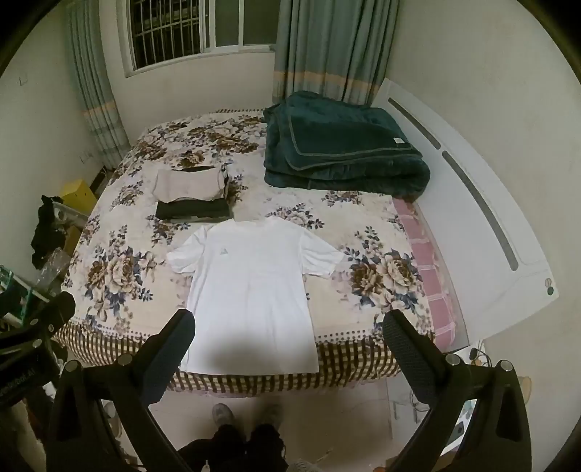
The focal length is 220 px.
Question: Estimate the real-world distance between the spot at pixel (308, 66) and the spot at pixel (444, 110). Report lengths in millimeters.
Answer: Looks like 1002 millimeters.

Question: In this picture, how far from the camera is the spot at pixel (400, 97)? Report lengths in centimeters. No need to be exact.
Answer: Looks like 102 centimeters.

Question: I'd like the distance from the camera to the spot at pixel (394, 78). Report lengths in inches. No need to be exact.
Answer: I'd estimate 41 inches.

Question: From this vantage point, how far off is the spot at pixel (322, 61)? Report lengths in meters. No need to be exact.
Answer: The camera is 1.14 meters from the spot at pixel (322, 61).

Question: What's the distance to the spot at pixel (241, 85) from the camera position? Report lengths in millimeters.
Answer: It's roughly 1366 millimeters from the lens.

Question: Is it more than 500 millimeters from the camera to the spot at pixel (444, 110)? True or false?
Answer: true

